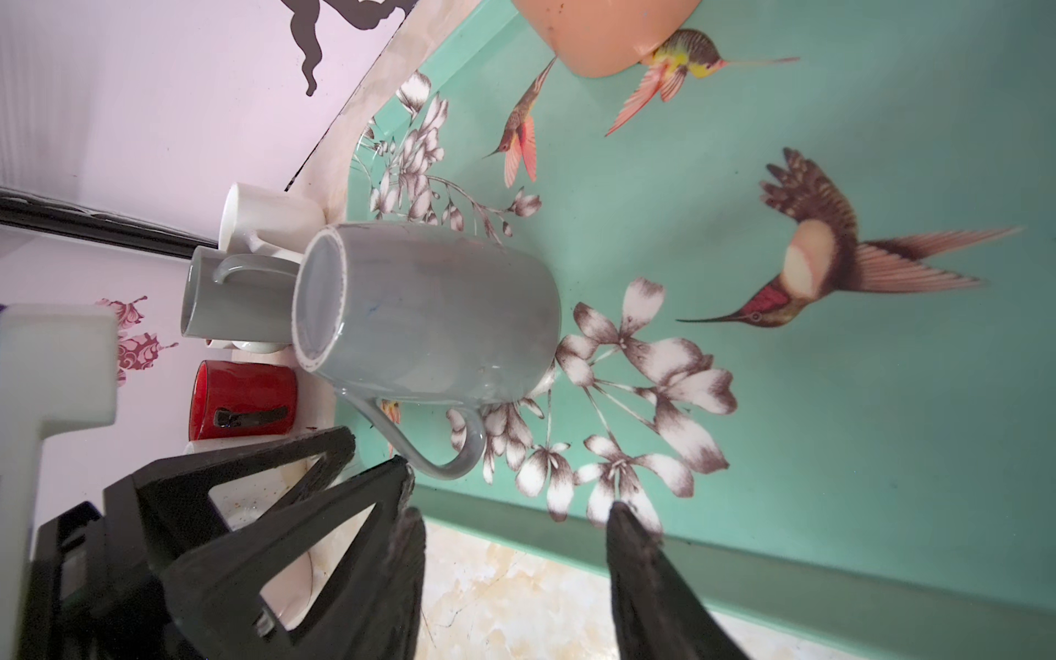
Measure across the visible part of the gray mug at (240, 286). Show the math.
Physical size ≈ 8.1 cm
Edges: (235, 340), (243, 254)
Size in the image = sqrt((243 - 235)^2 + (340 - 254)^2) = 86 px
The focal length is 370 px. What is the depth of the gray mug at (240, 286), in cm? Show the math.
Depth = focal length * physical size / size in the image = 370 * 8.1 / 86 = 34.8 cm
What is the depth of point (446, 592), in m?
0.232
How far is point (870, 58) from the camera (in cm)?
12.2
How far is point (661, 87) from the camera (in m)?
0.173
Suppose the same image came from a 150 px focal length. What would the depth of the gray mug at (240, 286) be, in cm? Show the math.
Depth = focal length * physical size / size in the image = 150 * 8.1 / 86 = 14.1 cm
